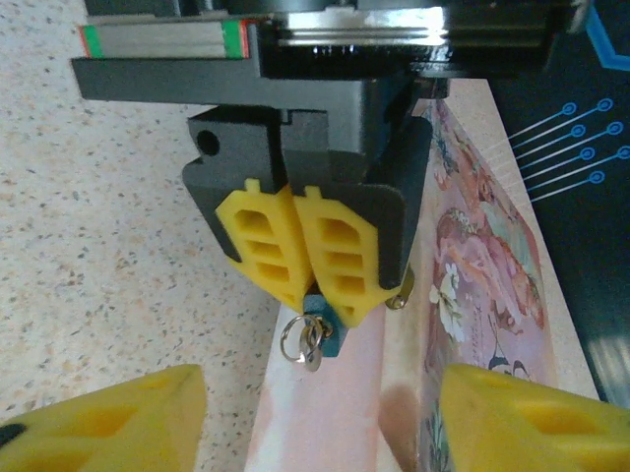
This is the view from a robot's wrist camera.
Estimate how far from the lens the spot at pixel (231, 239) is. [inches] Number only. 4.3
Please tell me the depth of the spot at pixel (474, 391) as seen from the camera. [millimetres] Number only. 74
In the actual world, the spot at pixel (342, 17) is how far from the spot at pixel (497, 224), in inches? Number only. 8.1
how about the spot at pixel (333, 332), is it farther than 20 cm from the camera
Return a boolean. False
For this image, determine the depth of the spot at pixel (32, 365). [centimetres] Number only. 15.1
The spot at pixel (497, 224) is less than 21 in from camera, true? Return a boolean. True
